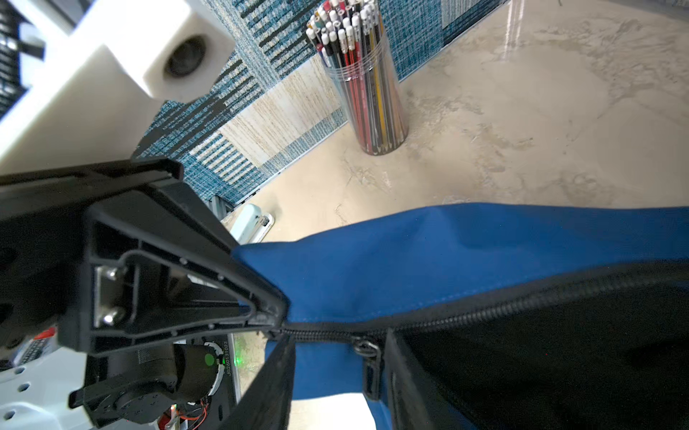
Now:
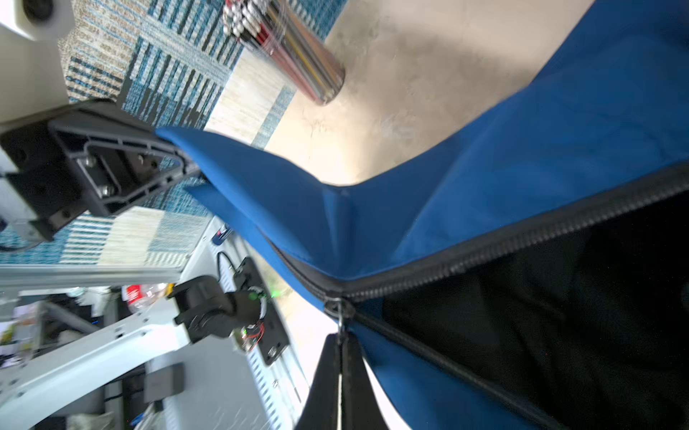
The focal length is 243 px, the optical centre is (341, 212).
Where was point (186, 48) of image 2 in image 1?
[242, 34]
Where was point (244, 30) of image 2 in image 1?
[336, 41]
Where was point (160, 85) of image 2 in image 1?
hidden
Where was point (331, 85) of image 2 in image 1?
[392, 139]
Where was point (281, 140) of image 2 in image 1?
[304, 172]
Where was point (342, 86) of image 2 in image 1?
[402, 144]
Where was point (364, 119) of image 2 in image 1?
[423, 190]
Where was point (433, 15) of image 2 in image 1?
[530, 114]
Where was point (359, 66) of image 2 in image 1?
[426, 132]
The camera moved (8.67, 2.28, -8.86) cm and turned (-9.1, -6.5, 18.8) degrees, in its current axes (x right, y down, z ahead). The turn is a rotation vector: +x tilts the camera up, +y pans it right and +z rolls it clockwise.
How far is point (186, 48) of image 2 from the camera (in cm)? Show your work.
Match in image 1: (242, 34)
Lens distortion: small, but non-square pixels can throw off triangulation
Depth by eye ≈ 43.8 cm
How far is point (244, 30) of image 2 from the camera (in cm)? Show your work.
Match in image 1: (336, 41)
Lens distortion: small, but non-square pixels can throw off triangulation
Depth by eye ≈ 31.7 cm
